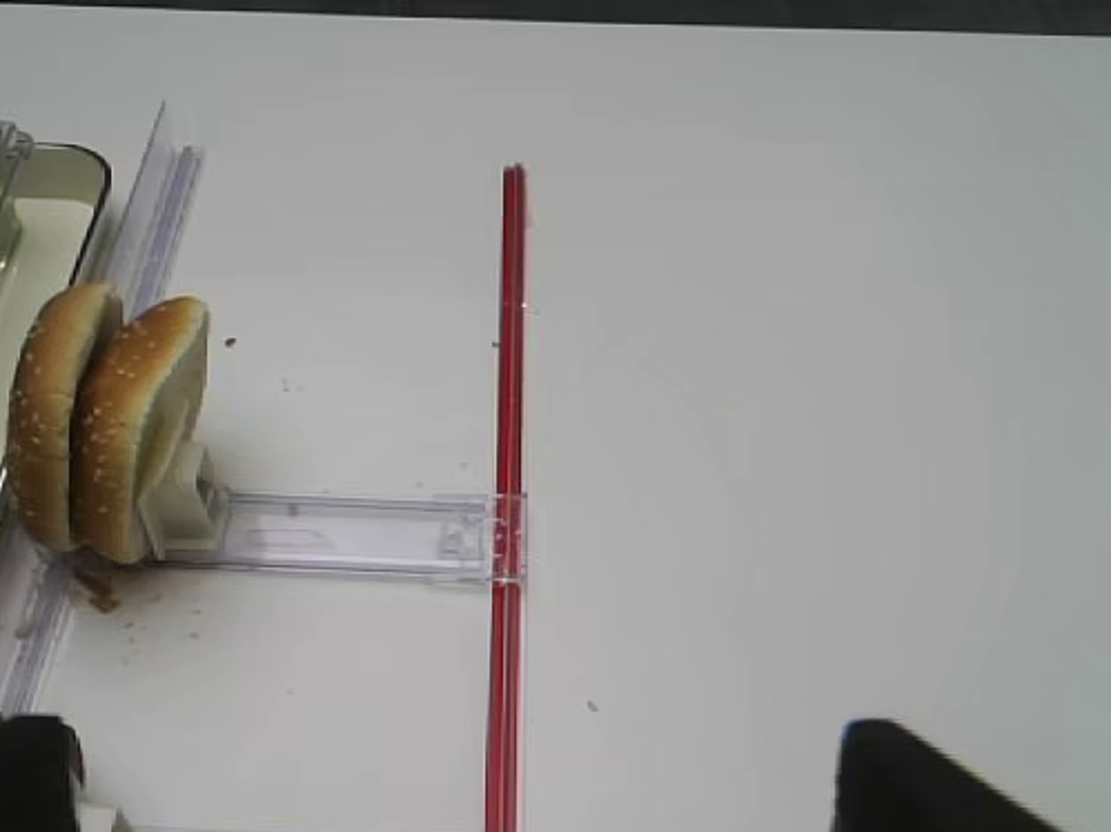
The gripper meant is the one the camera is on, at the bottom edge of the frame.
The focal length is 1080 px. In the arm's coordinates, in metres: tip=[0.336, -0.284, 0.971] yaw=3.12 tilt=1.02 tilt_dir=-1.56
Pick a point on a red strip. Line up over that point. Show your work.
Red strip: pixel (510, 559)
Where the gripper would land: below the picture
Error right in the picture ≈ 0.013 m
Error up in the picture ≈ 0.178 m
Picture right, in the arm's axes = (cos(yaw), sin(yaw)) = (cos(3.12), sin(3.12)) = (-1.000, 0.022)
Picture up, in the arm's axes = (-sin(yaw), cos(yaw)) = (-0.022, -1.000)
Move = error right * picture right + error up * picture up = 0.013 * (-1.000, 0.022) + 0.178 * (-0.022, -1.000) = (-0.017, -0.178) m
New position = tip + move = (0.336, -0.284) + (-0.017, -0.178) = (0.319, -0.462) m
Length of the move = sqrt((-0.017)^2 + (-0.178)^2) = 0.179 m
Lined up to begin with (within 0.02 m)? 0.179 >= 0.02, so no
